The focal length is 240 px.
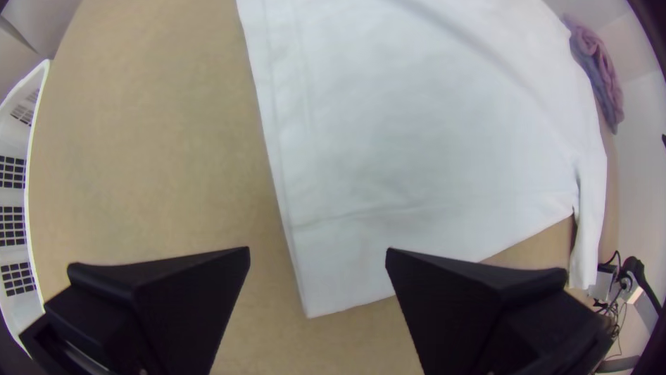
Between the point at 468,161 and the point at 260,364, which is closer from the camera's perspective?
the point at 260,364

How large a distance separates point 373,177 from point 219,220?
11.5 centimetres

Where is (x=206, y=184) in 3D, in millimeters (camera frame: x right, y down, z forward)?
(-90, -3, 157)

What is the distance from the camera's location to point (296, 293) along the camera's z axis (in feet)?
0.53

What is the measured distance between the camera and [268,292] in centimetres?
16.0

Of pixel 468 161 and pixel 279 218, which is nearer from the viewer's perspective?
pixel 279 218

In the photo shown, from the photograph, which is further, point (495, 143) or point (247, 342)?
point (495, 143)

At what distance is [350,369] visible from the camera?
0.17 meters

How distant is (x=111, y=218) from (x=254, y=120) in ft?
0.50

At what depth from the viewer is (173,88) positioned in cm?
15.5

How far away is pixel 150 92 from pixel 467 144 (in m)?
0.28

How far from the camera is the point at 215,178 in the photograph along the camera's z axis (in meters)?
0.16

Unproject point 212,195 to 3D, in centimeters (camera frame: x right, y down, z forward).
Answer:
(-8.5, 0.6, 15.7)

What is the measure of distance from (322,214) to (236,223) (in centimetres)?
6.1

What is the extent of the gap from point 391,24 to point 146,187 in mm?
255

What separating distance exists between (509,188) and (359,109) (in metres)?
0.17

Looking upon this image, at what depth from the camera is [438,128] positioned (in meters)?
0.18

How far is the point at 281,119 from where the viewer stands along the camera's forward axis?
16.7 centimetres

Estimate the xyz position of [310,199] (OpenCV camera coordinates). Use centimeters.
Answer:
(-1.5, 0.9, 16.7)

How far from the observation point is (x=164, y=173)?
0.15 meters

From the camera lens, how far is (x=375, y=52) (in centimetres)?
18.1
